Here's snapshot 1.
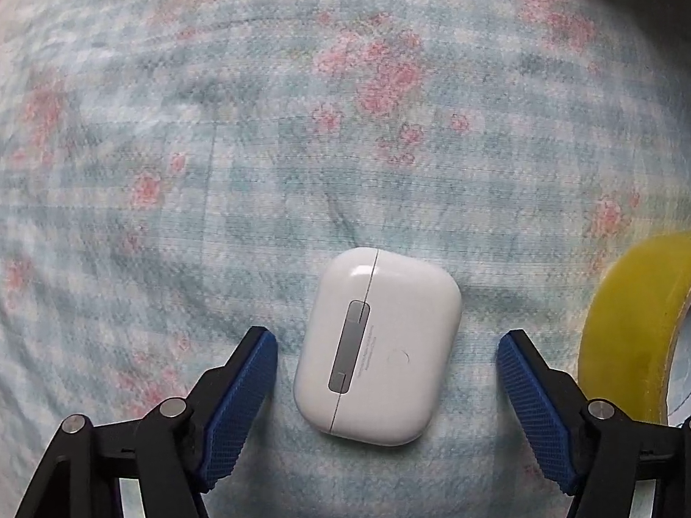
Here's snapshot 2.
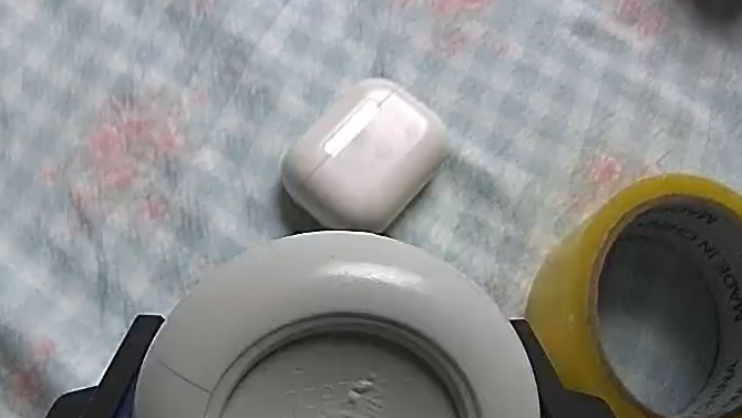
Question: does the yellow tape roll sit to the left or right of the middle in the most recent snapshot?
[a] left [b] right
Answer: b

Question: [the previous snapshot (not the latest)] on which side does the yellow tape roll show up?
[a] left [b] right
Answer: b

